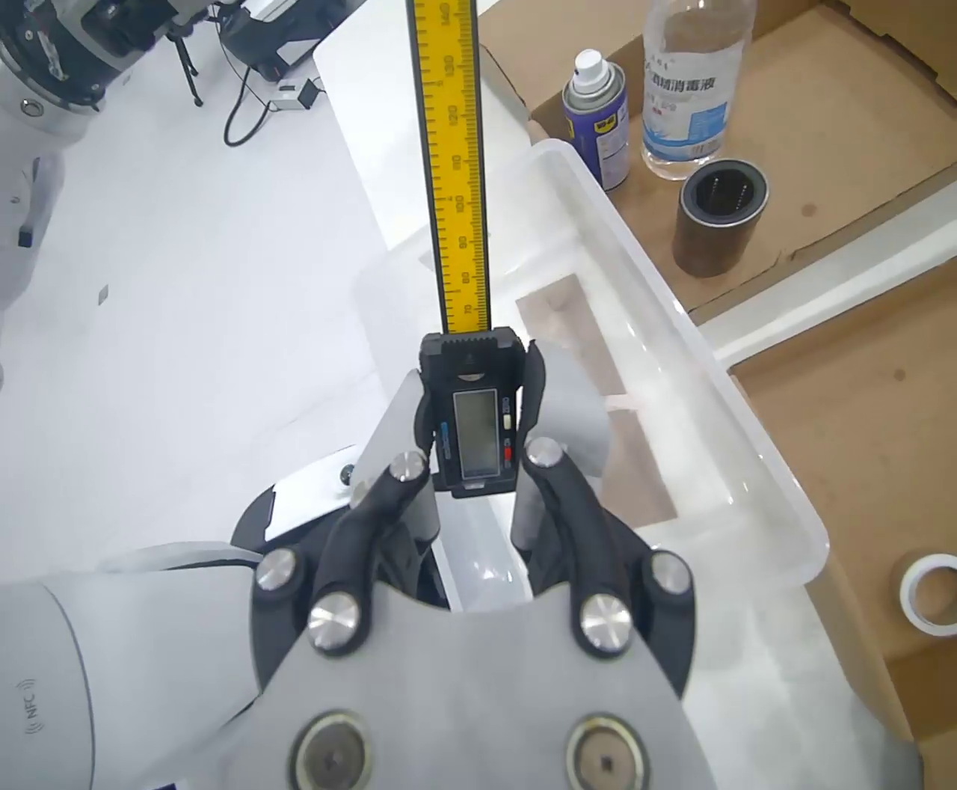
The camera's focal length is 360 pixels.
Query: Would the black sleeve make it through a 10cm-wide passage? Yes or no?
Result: yes
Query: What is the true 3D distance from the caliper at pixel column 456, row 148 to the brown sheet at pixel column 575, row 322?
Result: From the caliper to the brown sheet it is 23.8cm.
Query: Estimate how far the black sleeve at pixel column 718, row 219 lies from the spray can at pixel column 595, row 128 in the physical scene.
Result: distance from the spray can to the black sleeve is roughly 11.0cm
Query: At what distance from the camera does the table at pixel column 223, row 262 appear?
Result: Measured from the camera, the table is 176.7cm away.
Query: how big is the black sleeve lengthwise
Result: Along its longest axis, the black sleeve measures 8.0cm.
